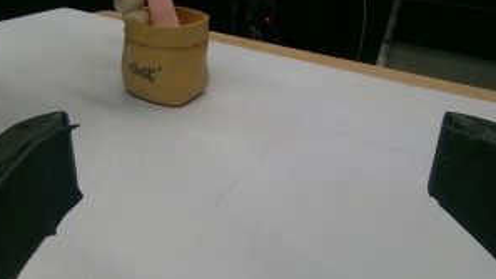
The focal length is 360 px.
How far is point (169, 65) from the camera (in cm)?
31.7
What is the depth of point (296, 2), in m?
1.76
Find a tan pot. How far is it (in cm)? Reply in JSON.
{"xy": [164, 57], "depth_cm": 31.4}
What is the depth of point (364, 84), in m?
0.40
